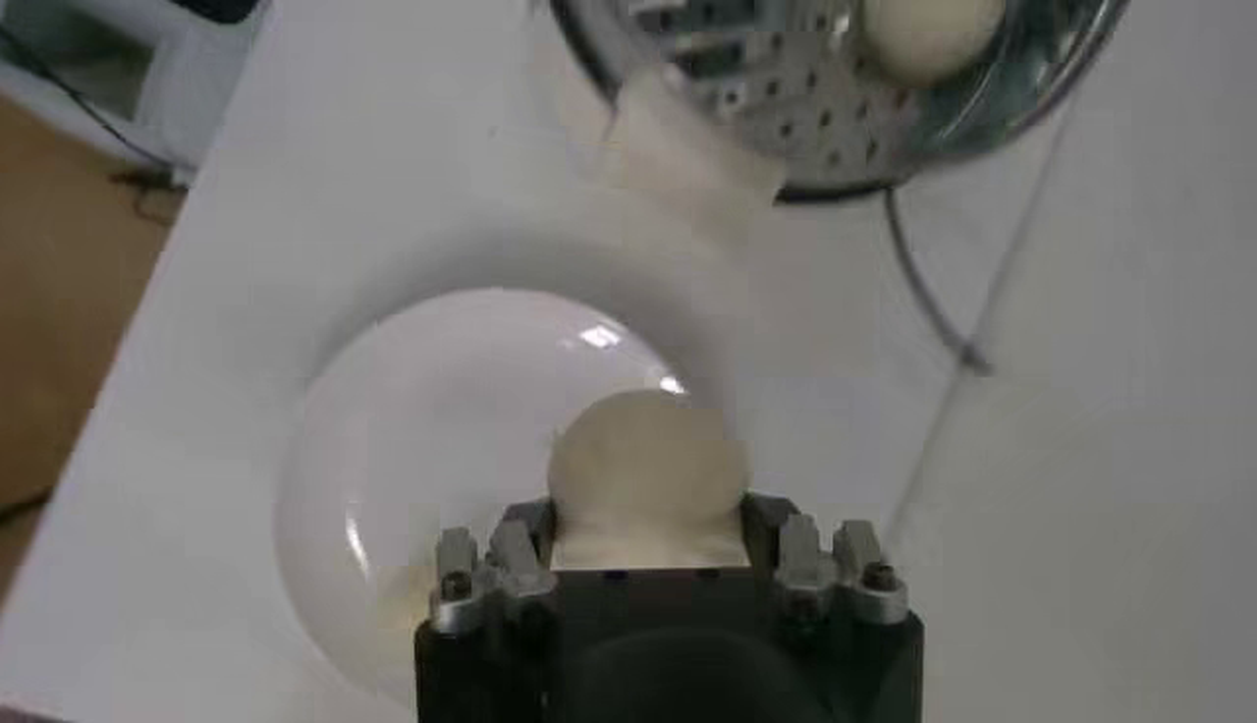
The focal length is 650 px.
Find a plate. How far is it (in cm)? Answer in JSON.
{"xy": [395, 472], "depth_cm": 46.7}
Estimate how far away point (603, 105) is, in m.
0.326
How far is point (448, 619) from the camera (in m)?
0.149
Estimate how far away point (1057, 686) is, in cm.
58.4
